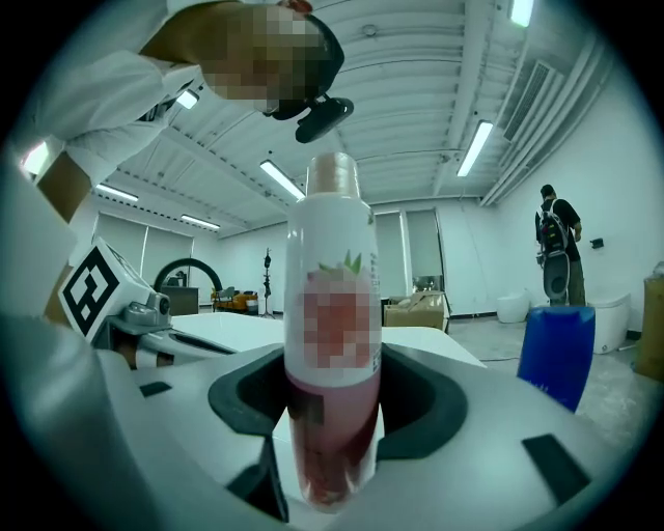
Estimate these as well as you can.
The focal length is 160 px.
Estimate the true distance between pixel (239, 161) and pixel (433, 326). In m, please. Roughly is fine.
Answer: 4.0 metres
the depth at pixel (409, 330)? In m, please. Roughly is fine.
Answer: 0.7 metres
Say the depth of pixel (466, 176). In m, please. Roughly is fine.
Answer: 2.4 metres
